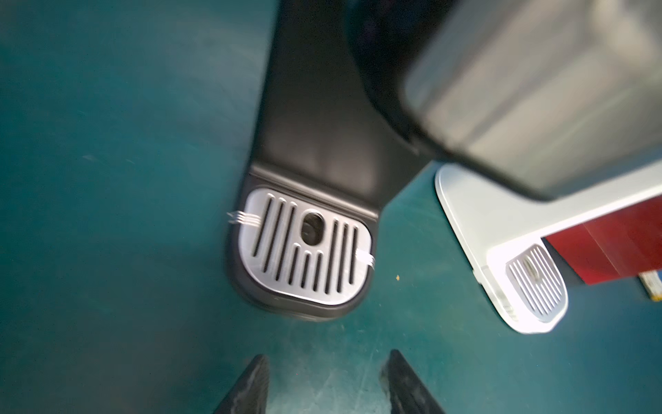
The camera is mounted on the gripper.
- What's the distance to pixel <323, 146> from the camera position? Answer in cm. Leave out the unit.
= 16.0
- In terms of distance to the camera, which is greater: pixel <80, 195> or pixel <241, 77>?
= pixel <241, 77>
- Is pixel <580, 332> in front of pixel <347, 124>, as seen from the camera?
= No
